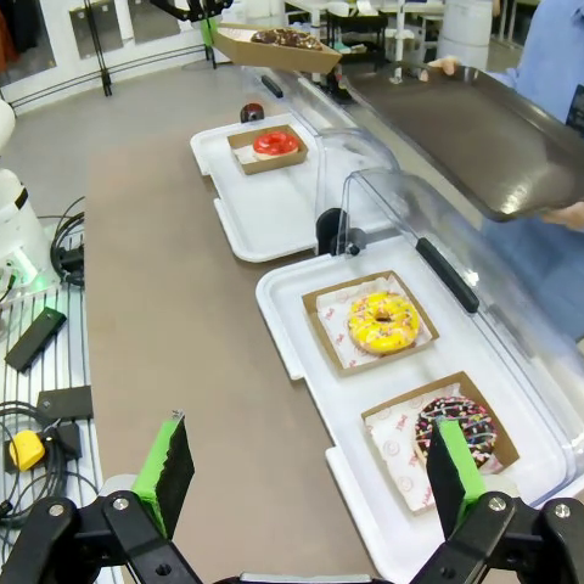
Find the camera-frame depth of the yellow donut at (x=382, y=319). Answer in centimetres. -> roughly 56.0 centimetres
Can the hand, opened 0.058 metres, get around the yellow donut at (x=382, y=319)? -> nope
